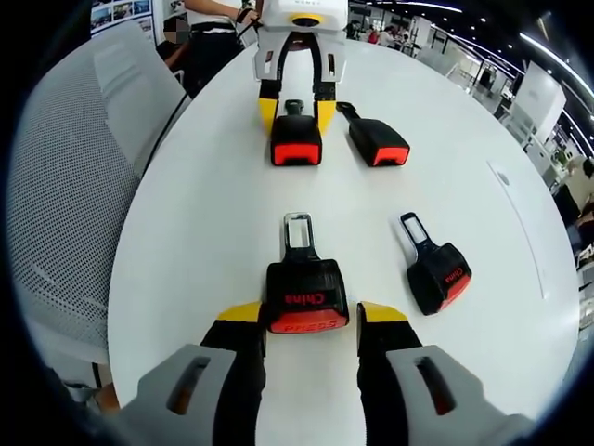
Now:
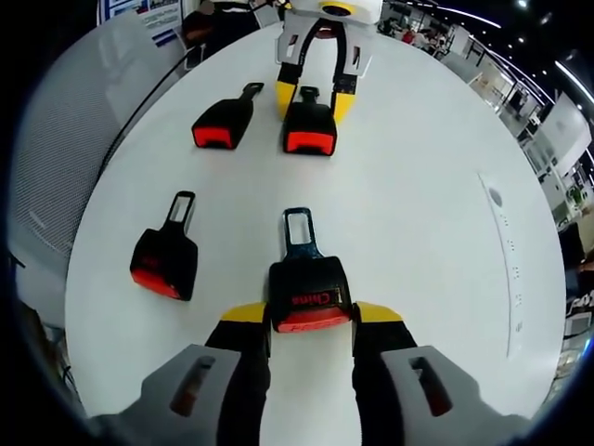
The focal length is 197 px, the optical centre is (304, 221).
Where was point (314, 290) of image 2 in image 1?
moved
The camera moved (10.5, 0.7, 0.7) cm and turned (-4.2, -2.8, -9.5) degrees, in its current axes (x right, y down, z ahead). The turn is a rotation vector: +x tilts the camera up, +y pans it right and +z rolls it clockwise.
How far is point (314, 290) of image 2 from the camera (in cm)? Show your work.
Match in image 1: it moved, so can't triangulate
Depth ~ 11.2 cm
